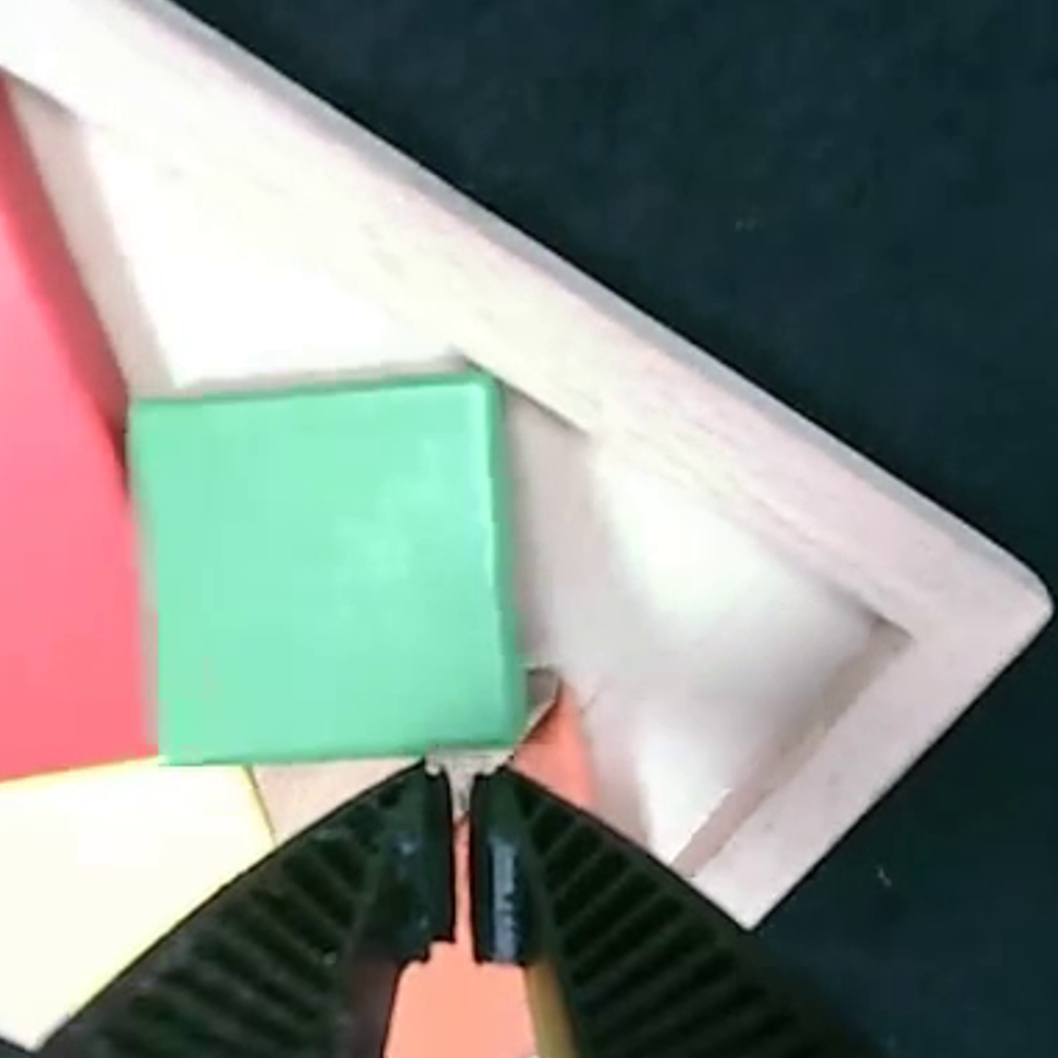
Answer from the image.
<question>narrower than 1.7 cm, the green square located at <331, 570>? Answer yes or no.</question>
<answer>No.</answer>
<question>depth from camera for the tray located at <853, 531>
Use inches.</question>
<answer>Around 5.0 in.</answer>
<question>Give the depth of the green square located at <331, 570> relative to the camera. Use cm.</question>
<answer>Around 12.4 cm.</answer>
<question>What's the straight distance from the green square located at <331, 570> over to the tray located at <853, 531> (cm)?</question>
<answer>Around 5.3 cm.</answer>
